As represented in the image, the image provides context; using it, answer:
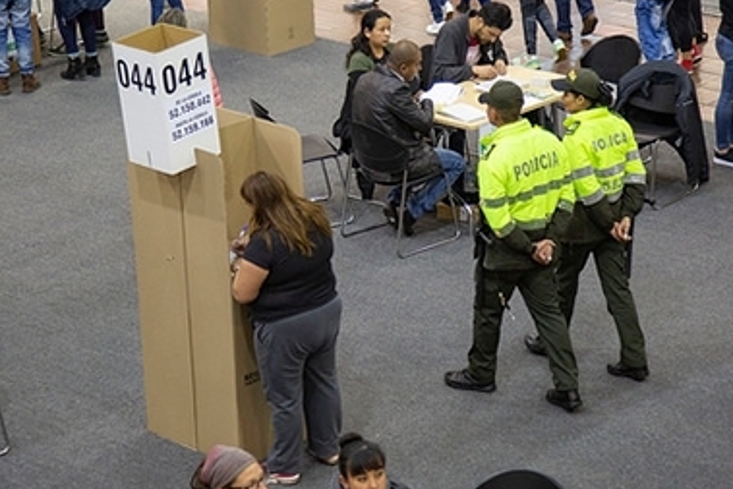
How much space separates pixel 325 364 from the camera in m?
7.14

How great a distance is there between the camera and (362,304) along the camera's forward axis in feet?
28.9

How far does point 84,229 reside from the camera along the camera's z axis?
32.6 feet

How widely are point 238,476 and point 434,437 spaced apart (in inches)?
91.2

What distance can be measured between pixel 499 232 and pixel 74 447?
208cm

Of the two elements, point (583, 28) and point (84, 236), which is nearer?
point (84, 236)

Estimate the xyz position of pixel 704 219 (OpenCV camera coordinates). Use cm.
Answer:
(188, -14, 965)

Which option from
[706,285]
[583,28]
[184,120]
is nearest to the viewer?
[184,120]

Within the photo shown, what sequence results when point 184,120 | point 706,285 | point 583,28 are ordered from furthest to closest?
point 583,28 → point 706,285 → point 184,120

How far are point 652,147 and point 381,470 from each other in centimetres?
528

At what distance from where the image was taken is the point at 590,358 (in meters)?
8.15

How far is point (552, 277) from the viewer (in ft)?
24.8

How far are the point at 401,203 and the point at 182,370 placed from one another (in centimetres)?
227

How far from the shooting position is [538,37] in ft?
42.6

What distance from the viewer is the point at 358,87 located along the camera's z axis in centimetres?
913

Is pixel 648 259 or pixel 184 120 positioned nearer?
pixel 184 120

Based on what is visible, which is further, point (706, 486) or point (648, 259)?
point (648, 259)

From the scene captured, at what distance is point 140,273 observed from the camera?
24.5 feet

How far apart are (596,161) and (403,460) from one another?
5.11 feet

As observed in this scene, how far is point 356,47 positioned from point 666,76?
179 cm

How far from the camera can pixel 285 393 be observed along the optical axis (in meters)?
7.06

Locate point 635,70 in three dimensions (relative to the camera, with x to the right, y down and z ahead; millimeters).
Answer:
(1545, -1000, 9950)

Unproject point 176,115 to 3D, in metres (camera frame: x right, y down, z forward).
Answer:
(-0.75, -0.51, 6.88)
